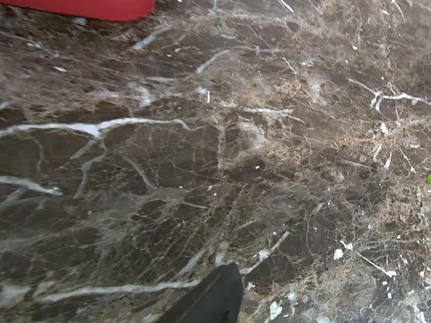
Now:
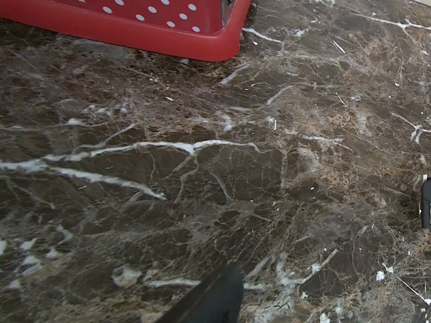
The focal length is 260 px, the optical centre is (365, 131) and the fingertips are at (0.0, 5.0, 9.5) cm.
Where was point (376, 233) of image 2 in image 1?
[333, 210]
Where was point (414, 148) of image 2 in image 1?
[375, 116]
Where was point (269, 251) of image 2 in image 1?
[206, 242]
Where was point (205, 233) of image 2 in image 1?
[120, 230]
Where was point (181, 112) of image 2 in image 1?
[78, 85]
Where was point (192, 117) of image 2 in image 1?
[95, 91]
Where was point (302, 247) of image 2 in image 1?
[247, 233]
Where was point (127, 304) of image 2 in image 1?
out of view
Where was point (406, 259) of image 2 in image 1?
[366, 234]
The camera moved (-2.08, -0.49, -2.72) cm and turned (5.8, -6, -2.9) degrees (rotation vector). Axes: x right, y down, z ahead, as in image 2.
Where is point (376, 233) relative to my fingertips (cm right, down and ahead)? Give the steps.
Same point in image 1: (333, 210)
Lens distortion: small
Without the rotation = (333, 210) rotated by (-5.8, 6, 2.9) degrees = (355, 238)
Shift in x = 355 - 376 = -21 px
Pixels from centre = 355 - 365 = -10 px
Depth = (focal length · move right - pixels from centre · move ahead) / shift = (260 · (-2.08) - (-10) · (-2.72)) / (-21) = (-540.8 - 27.2) / (-21) = -568 / (-21) = 27.0 cm
Right of the camera ≈ 1.1 cm
Down from the camera ≈ 9.9 cm
Offset = (right, down, depth) - fingertips = (1.1, 9.9, 27.0) - (0.0, 5.0, 9.5) = (1.1, 4.9, 17.5) cm
Between the fingers? no
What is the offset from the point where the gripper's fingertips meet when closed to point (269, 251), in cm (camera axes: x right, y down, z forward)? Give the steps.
Same point in image 1: (206, 242)
Lens distortion: small
Without the rotation = (206, 242) rotated by (-5.8, 6, 2.9) degrees = (229, 259)
Shift in x = 229 - 269 = -40 px
Pixels from centre = 229 - 365 = -136 px
Depth = (focal length · move right - pixels from centre · move ahead) / shift = (260 · (-2.08) - (-136) · (-2.72)) / (-40) = (-540.8 - 369.92) / (-40) = -910.72 / (-40) = 22.8 cm
Right of the camera ≈ -8.4 cm
Down from the camera ≈ 9.8 cm
Offset = (right, down, depth) - fingertips = (-8.4, 9.8, 22.8) - (0.0, 5.0, 9.5) = (-8.4, 4.8, 13.3) cm
Between the fingers? no
